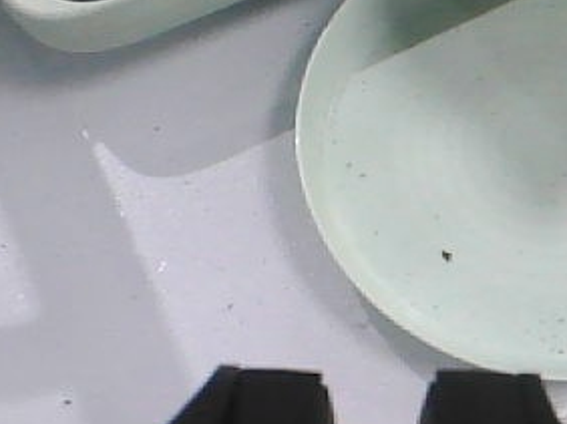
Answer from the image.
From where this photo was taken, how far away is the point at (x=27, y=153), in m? 0.386 metres
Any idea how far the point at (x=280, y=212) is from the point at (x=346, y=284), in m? 0.038 metres
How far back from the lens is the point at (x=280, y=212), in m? 0.368 metres
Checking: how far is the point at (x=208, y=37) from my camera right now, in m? 0.398 metres
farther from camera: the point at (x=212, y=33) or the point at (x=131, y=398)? the point at (x=212, y=33)
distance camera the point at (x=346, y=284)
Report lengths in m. 0.355 metres
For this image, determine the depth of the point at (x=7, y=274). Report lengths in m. 0.368 metres
